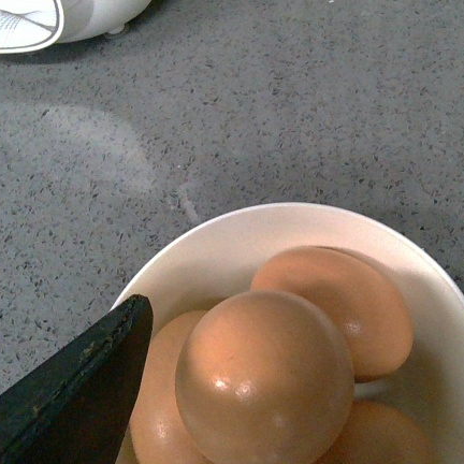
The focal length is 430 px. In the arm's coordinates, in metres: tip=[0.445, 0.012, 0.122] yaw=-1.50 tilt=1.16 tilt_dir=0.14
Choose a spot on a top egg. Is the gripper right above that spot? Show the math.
Top egg: pixel (262, 379)
Going straight down, the gripper lands at: (316, 307)
Gap right in the picture ≈ -0.010 m
Gap up in the picture ≈ -0.018 m
Picture right, in the arm's axes = (cos(yaw), sin(yaw)) = (cos(-1.50), sin(-1.50)) = (0.071, -0.997)
Picture up, in the arm's axes = (-sin(yaw), cos(yaw)) = (0.997, 0.071)
Move = gap right × picture right + gap up × picture up = -0.010 × (0.071, -0.997) + (-0.018) × (0.997, 0.071) = (-0.019, 0.009) m
Target = tip + move = (0.445, 0.012) + (-0.019, 0.009) = (0.426, 0.021) m
Length of the move = √((-0.019)² + 0.009²) = 0.021 m
Lined up (within 0.02 m)? 0.021 ≥ 0.02, so no
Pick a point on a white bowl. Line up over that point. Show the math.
White bowl: pixel (454, 357)
Going straight down, the gripper lands at: (316, 307)
Gap right in the picture ≈ 0.036 m
Gap up in the picture ≈ -0.003 m
Picture right, in the arm's axes = (cos(yaw), sin(yaw)) = (cos(-1.50), sin(-1.50)) = (0.071, -0.997)
Picture up, in the arm's axes = (-sin(yaw), cos(yaw)) = (0.997, 0.071)
Move = gap right × picture right + gap up × picture up = 0.036 × (0.071, -0.997) + (-0.003) × (0.997, 0.071) = (0.000, -0.036) m
Target = tip + move = (0.445, 0.012) + (0.000, -0.036) = (0.445, -0.024) m
Length of the move = √(0.000² + (-0.036)²) = 0.036 m
Already lined up (within 0.02 m)? 0.036 ≥ 0.02, so no
